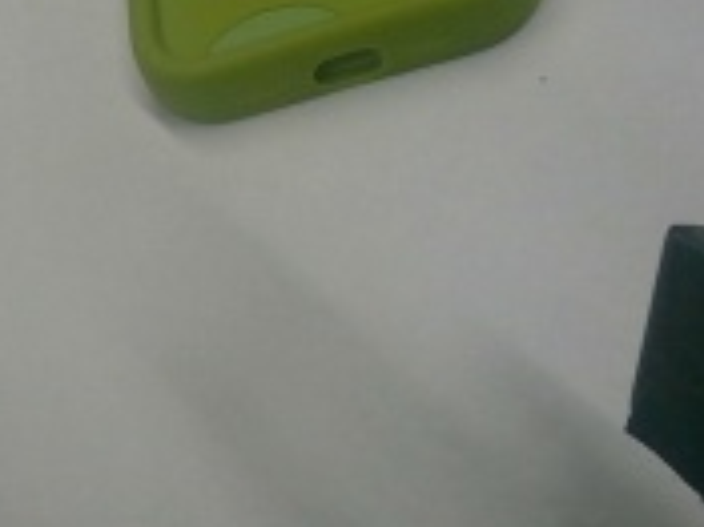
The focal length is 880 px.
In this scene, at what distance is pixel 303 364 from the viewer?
5.49 inches

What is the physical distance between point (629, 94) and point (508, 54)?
0.02 metres

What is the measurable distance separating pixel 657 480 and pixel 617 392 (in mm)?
13

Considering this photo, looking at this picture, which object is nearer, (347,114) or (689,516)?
(689,516)

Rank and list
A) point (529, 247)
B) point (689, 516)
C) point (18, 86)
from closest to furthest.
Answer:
point (689, 516) < point (529, 247) < point (18, 86)

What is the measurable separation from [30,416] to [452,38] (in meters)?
0.10

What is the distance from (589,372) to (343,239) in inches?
1.70

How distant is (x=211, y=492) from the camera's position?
0.434 ft

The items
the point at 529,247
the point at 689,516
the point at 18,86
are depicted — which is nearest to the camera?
the point at 689,516

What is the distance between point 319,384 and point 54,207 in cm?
6.5

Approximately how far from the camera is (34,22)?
18.6cm

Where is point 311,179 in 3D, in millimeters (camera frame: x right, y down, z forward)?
(-8, -15, 155)

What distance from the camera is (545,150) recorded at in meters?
0.15

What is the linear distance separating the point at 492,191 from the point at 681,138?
0.095 feet

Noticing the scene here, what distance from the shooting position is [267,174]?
0.515 ft

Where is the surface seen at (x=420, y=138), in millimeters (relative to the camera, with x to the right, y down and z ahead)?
(11, -21, 155)

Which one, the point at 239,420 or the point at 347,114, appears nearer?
the point at 239,420

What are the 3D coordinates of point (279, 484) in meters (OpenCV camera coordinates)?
(-0.011, 0.033, 0.131)

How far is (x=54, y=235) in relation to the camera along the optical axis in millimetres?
159

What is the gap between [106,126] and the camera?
169mm

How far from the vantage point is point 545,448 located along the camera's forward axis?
0.13 meters

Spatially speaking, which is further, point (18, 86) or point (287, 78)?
point (18, 86)

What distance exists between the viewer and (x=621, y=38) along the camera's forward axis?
15.8 cm
